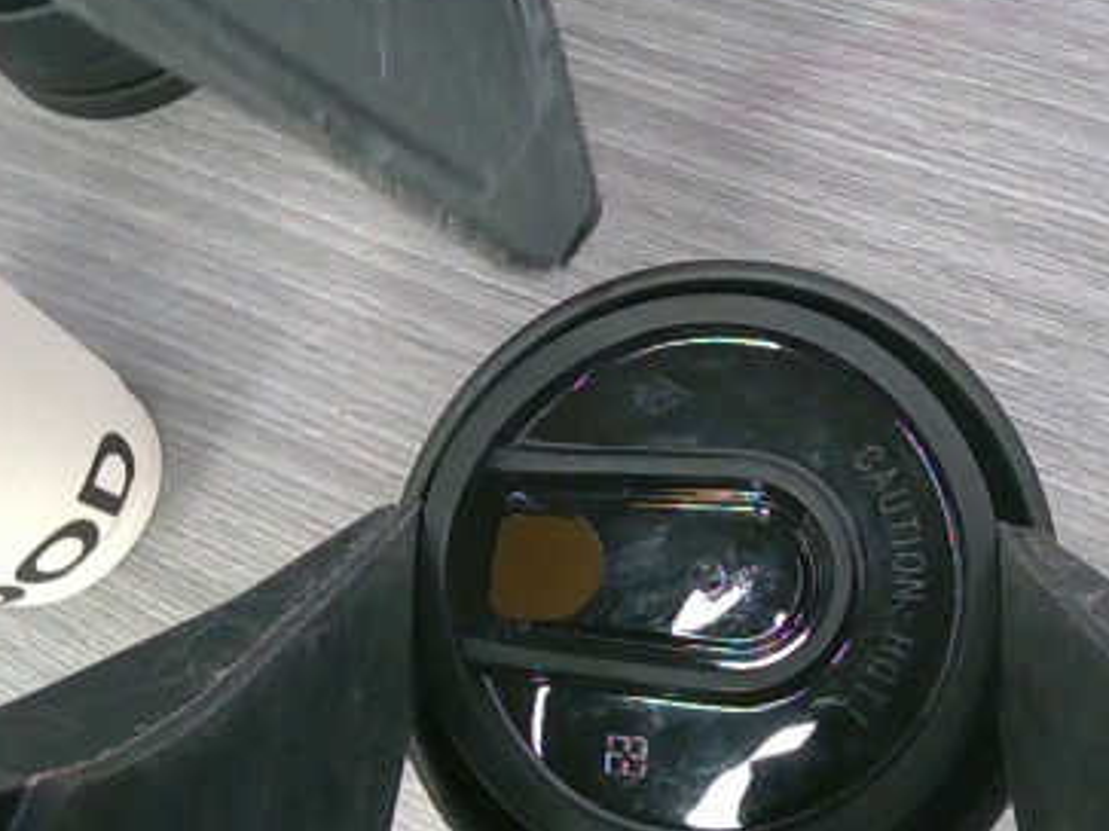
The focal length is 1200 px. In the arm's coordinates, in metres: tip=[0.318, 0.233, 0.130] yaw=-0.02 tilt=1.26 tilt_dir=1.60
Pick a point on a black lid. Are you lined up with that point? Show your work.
Black lid: pixel (716, 496)
Going straight down, the gripper lands at: (703, 561)
Offset right in the image ≈ 0.003 m
Offset up in the image ≈ 0.006 m
Image right, in the arm's axes = (cos(yaw), sin(yaw)) = (cos(-0.02), sin(-0.02)) = (1.000, -0.020)
Image up, in the arm's axes = (-sin(yaw), cos(yaw)) = (0.020, 1.000)
Move = offset right × image right + offset up × image up = 0.003 × (1.000, -0.020) + 0.006 × (0.020, 1.000) = (0.003, 0.006) m
Goal = tip + move = (0.318, 0.233) + (0.003, 0.006) = (0.321, 0.239) m
Length of the move = √(0.003² + 0.006²) = 0.007 m
Lined up (within 0.02 m)? 0.007 < 0.02, so yes
